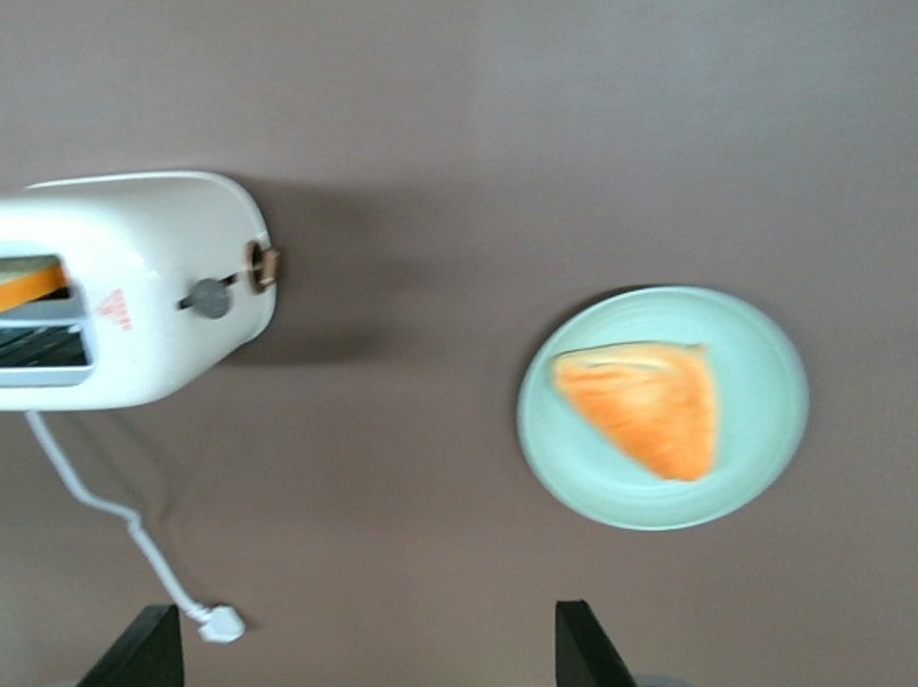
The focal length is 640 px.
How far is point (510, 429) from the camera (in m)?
0.52
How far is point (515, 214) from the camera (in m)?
0.46
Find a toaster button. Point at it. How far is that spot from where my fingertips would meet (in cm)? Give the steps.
Where the fingertips would meet: pixel (374, 596), depth ≈ 15.5 cm
Toaster button: pixel (213, 297), depth ≈ 36.3 cm
Forward = object depth - fingertip depth = 36.3 - 15.5 = 20.8 cm
Right of the fingertips ≈ -10.5 cm
Down from the fingertips ≈ -10.0 cm
Distance = √(forward² + right² + down²) = √(20.8² + (-10.5)² + (-10.0)²) = 25.4 cm
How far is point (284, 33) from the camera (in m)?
0.44
